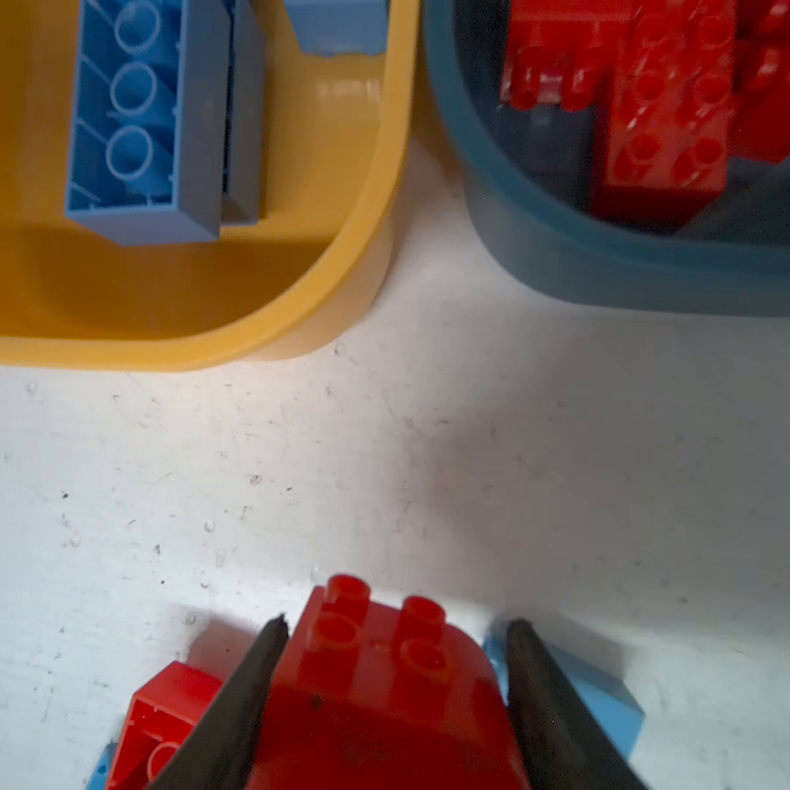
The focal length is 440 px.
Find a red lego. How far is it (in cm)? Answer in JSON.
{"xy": [385, 711], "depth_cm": 6.5}
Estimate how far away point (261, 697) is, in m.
0.07
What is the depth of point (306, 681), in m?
0.07
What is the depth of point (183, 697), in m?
0.13
